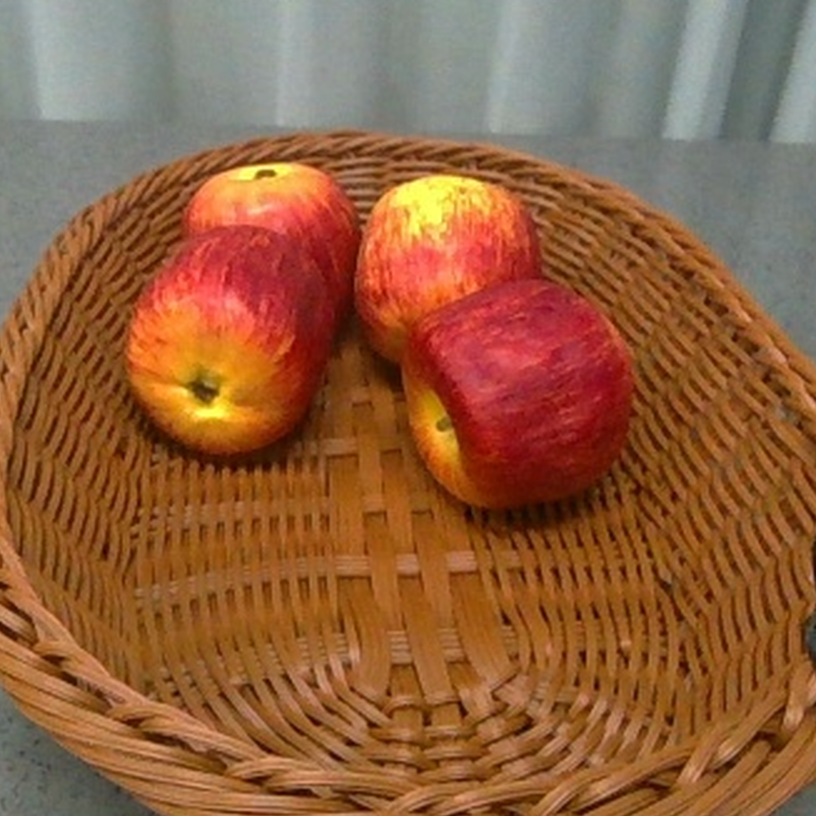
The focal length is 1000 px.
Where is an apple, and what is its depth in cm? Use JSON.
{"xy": [517, 370], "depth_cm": 28.4}
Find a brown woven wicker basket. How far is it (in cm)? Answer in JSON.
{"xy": [400, 689], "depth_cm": 25.7}
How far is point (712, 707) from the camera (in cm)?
24.0
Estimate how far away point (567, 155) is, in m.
0.638
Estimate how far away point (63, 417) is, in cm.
30.1
